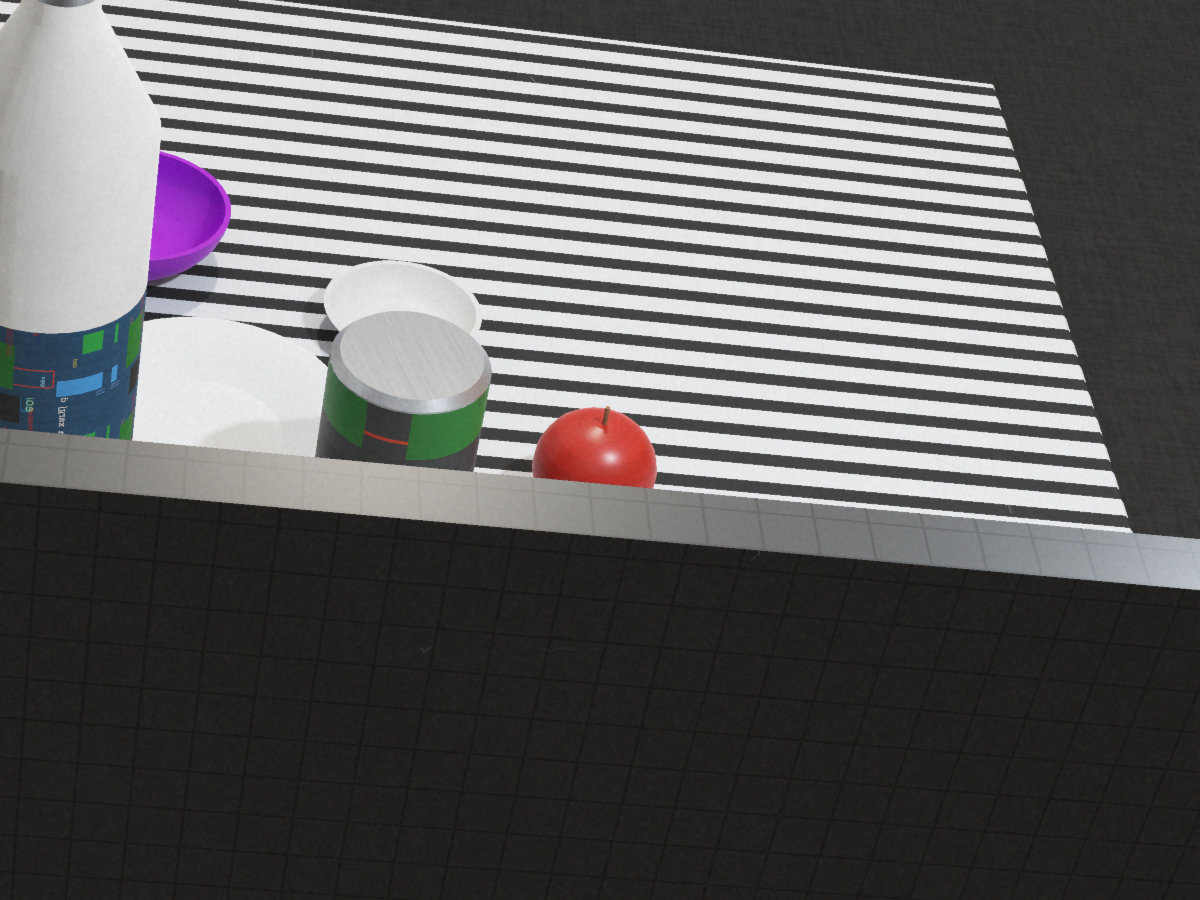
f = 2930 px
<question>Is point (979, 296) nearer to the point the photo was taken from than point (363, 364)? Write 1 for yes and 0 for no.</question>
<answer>0</answer>
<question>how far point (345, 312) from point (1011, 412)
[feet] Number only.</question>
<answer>1</answer>
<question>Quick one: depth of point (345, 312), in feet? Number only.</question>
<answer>5</answer>
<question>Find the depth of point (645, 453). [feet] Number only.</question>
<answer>5</answer>
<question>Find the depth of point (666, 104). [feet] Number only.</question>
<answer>6</answer>
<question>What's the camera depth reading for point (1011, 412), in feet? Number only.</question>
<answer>5</answer>
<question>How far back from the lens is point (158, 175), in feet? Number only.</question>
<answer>5</answer>
